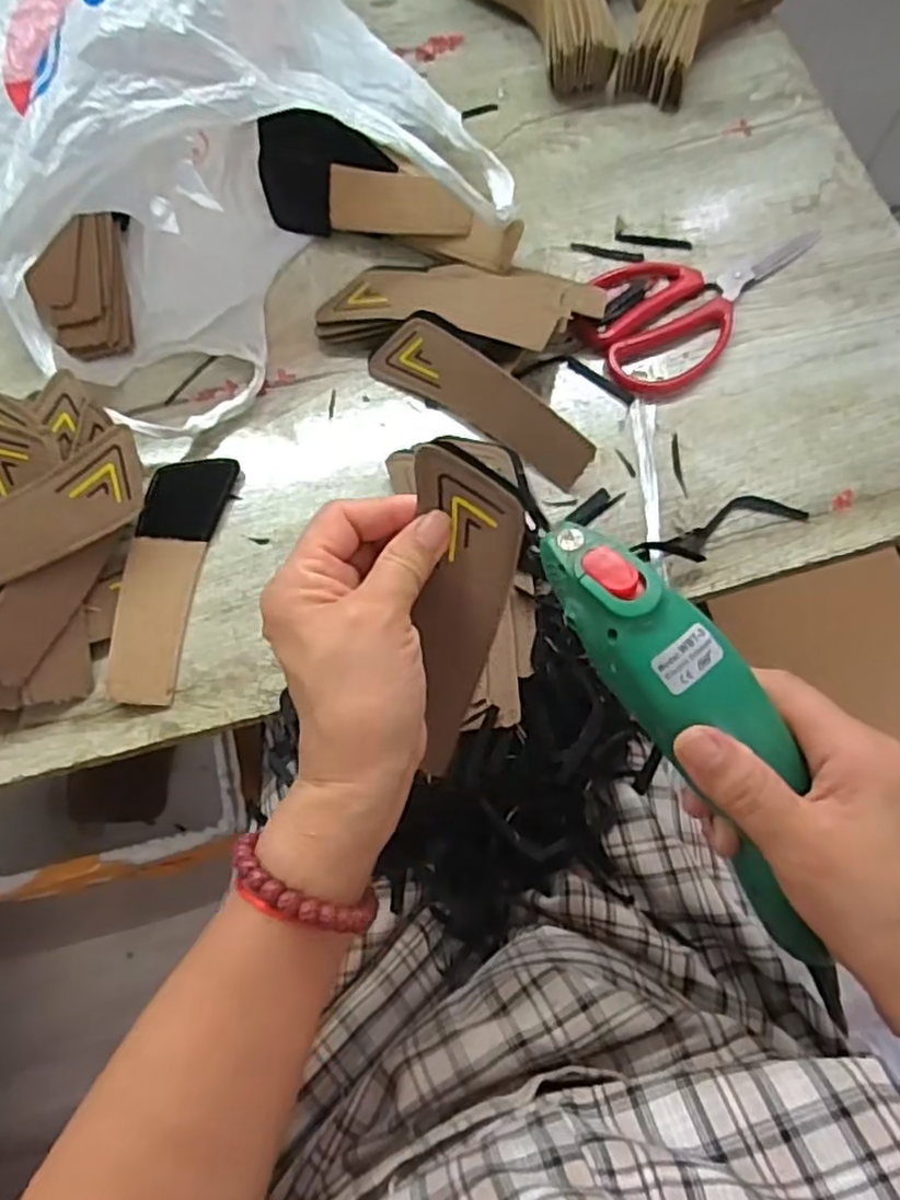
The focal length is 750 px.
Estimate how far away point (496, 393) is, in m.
0.464
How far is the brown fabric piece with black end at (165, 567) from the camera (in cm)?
43.6
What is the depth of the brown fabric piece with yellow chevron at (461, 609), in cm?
32.2
